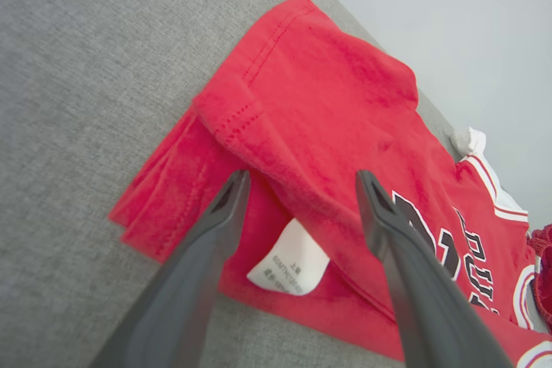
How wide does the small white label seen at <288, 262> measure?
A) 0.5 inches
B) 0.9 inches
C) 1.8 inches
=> B) 0.9 inches
